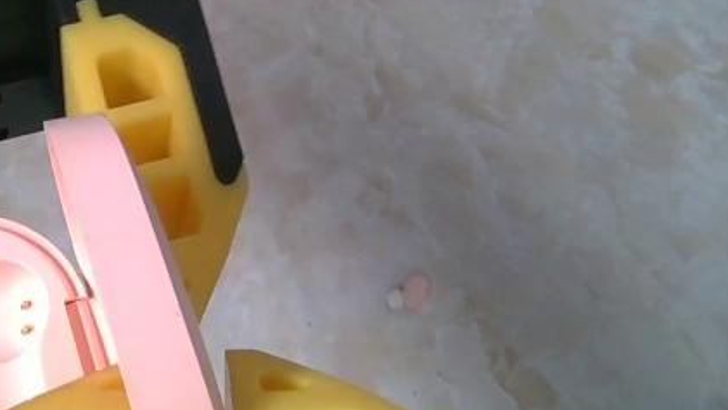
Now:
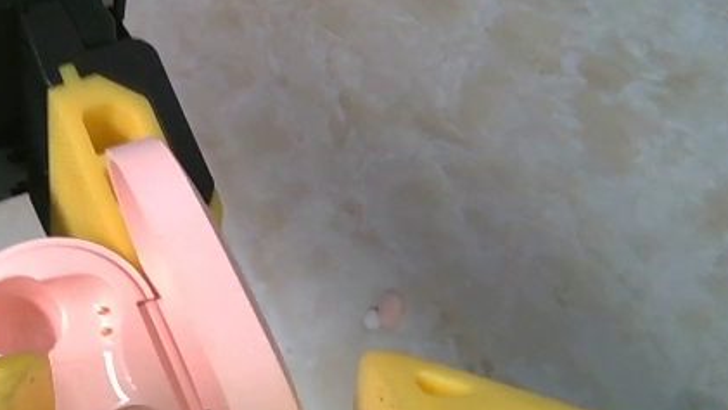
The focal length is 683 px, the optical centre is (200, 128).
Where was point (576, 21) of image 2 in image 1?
[630, 6]
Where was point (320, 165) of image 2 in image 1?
[352, 138]
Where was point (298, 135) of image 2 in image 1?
[331, 106]
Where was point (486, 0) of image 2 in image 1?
out of view
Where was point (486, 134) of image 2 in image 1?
[527, 117]
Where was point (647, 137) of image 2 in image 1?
[697, 131]
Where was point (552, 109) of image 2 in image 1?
[598, 96]
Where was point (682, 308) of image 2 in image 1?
[720, 311]
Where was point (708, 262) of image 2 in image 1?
out of view
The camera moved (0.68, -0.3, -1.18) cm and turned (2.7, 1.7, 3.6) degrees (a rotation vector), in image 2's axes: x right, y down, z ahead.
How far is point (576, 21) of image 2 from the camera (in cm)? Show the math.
Match in image 1: (630, 6)
Lens distortion: small
With the camera's turn undone = (630, 6) rotated by (-2.7, -1.7, -3.6) degrees = (592, 15)
Parallax in x = 592 - 576 = 16 px
Pixels from centre = 592 - 200 = 392 px
Depth = (focal length · move right - pixels from centre · move ahead) / parallax = (683 · 0.68 - 392 · (-1.18)) / 16 = (464.44 - (-462.56)) / 16 = 927 / 16 = 57.9 cm
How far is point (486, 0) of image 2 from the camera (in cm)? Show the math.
Match in image 1: out of view, so can't triangulate
Estimated depth ≈ 58.9 cm
